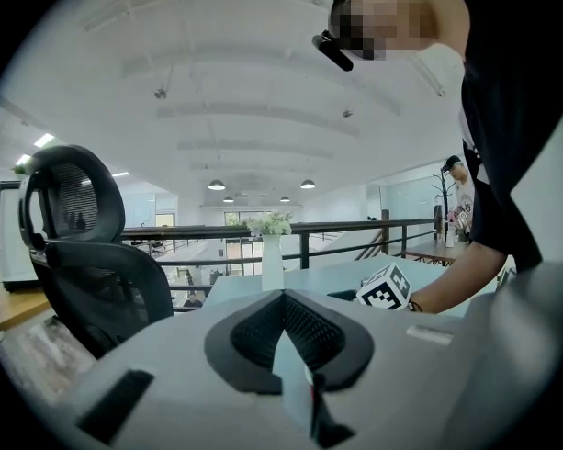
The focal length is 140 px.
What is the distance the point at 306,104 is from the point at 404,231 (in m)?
3.193

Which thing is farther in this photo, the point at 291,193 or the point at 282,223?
the point at 291,193

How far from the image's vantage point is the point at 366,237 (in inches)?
115.51

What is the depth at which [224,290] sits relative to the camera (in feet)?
1.780

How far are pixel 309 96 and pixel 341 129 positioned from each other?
148.0cm

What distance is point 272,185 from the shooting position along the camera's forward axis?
6.249 m

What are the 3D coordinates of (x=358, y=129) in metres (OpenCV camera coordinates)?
(2.208, -2.715, 3.212)

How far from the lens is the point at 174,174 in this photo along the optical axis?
3.629 metres

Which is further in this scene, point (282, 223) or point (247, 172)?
point (247, 172)

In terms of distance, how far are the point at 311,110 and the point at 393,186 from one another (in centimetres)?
386.4

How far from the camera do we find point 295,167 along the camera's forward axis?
17.533 ft

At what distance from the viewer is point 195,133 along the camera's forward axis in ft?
10.167

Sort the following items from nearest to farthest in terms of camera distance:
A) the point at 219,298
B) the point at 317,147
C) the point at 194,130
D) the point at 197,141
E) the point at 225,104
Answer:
the point at 219,298 → the point at 225,104 → the point at 194,130 → the point at 197,141 → the point at 317,147

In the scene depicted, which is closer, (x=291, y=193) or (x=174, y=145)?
(x=174, y=145)

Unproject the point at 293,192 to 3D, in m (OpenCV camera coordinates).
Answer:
(0.566, -1.545, 6.443)

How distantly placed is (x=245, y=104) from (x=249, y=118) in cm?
39.6

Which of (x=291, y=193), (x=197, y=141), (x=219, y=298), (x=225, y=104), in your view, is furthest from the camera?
(x=291, y=193)

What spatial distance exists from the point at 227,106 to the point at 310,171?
4.002m

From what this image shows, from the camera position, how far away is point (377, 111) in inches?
92.56

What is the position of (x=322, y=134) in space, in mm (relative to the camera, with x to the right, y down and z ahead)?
(1214, -2652, 3560)

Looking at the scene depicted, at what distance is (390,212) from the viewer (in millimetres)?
4272

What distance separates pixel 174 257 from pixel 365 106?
256.41 inches

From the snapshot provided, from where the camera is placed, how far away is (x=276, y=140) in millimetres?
3930
